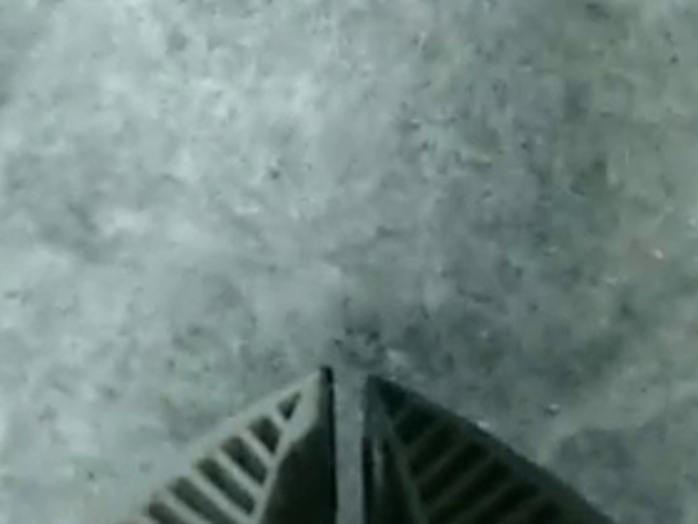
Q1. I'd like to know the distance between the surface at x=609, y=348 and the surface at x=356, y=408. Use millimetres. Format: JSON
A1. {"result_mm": 40}

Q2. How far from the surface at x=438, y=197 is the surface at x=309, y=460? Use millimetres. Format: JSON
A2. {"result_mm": 55}

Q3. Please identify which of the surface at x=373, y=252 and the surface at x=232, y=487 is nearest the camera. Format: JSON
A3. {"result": "surface at x=232, y=487"}

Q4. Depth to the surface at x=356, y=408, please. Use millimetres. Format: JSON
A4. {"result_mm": 161}

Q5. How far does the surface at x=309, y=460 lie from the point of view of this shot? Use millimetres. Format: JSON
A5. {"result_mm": 121}

